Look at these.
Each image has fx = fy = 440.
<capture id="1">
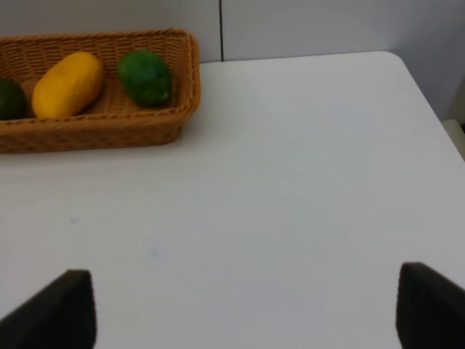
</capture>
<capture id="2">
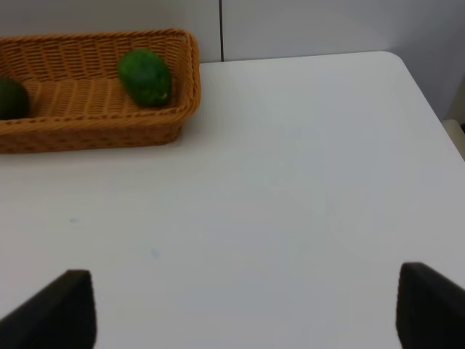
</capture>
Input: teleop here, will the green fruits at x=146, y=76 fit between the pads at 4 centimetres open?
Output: No.
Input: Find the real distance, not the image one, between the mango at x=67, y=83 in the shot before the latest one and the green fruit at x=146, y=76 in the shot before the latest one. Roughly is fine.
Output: 10 centimetres.
